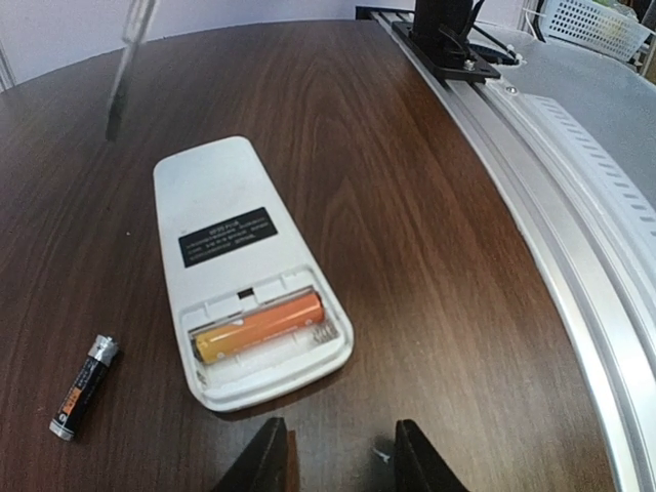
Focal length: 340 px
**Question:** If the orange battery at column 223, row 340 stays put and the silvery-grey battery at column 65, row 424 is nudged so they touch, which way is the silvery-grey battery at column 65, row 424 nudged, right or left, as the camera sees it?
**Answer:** right

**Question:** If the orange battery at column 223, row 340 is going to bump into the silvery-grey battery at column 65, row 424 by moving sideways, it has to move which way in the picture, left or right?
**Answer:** left

